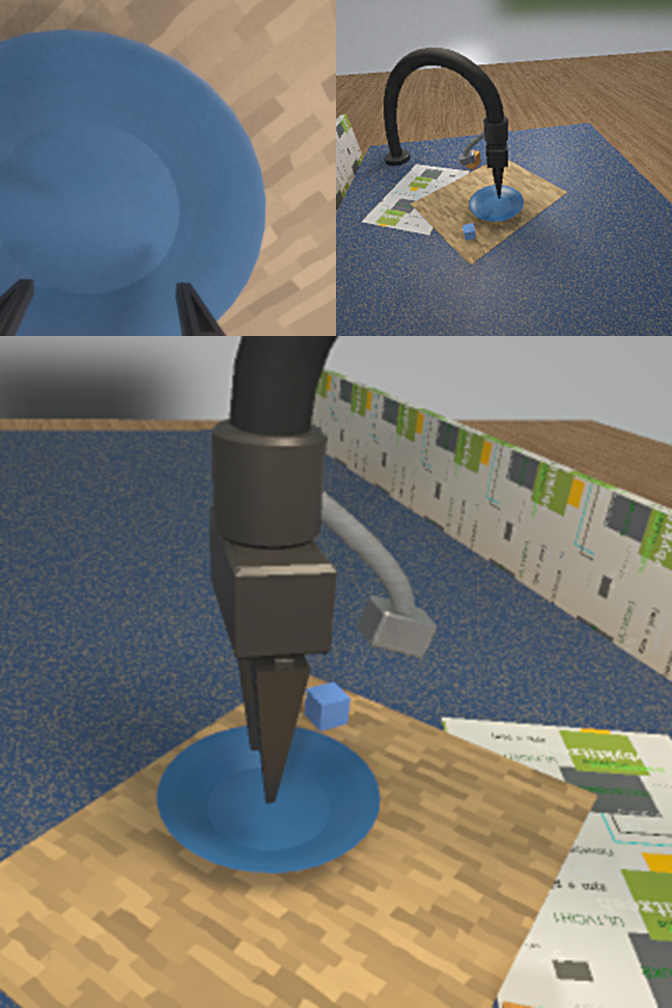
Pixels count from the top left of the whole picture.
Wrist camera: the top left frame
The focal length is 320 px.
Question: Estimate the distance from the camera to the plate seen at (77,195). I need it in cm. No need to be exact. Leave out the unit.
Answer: 15

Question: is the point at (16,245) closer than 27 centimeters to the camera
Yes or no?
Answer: yes

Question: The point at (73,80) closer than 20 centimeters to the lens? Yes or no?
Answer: yes

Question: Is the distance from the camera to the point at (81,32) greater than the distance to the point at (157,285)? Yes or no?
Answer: no

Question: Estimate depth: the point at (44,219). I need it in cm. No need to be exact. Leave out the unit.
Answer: 15

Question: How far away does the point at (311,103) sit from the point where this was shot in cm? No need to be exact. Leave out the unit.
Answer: 15

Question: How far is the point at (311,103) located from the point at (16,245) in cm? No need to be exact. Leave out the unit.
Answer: 15

